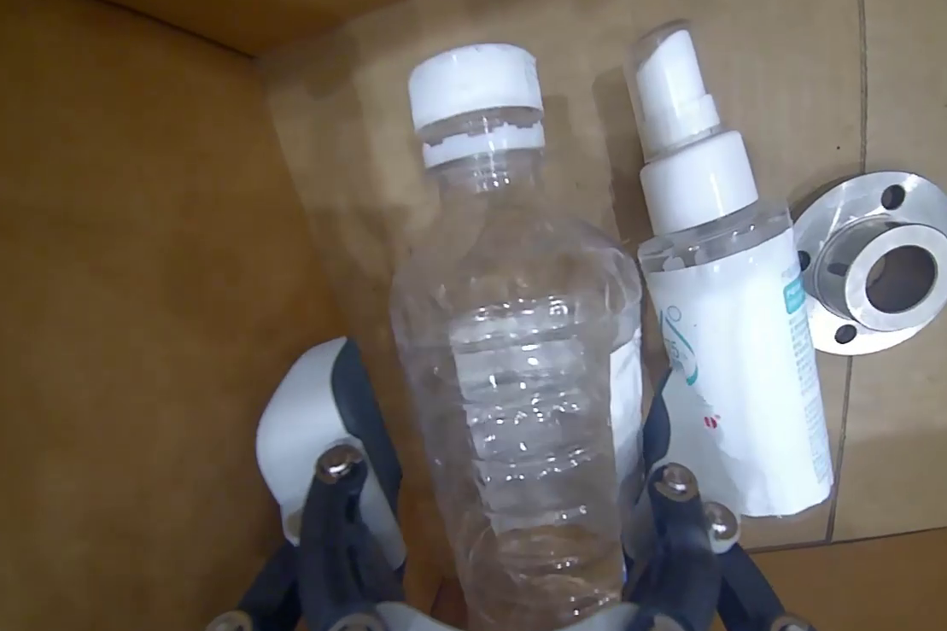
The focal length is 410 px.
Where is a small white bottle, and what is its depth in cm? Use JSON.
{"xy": [721, 266], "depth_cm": 10.2}
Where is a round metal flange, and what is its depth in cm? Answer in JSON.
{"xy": [880, 242], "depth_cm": 10.3}
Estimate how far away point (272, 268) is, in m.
0.124
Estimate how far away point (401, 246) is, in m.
0.143
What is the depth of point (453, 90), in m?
0.079
